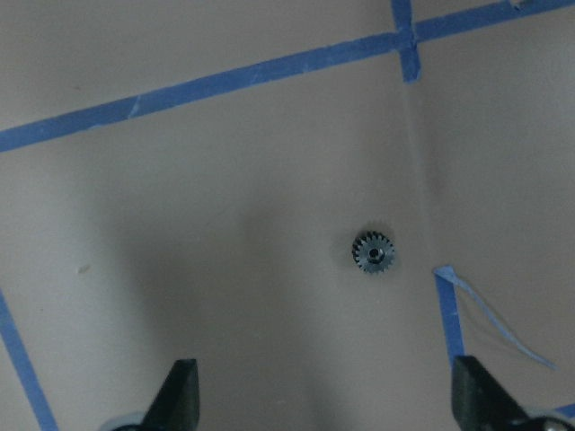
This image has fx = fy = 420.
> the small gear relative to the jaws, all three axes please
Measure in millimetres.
Right 32 millimetres / up 31 millimetres / forward 73 millimetres.
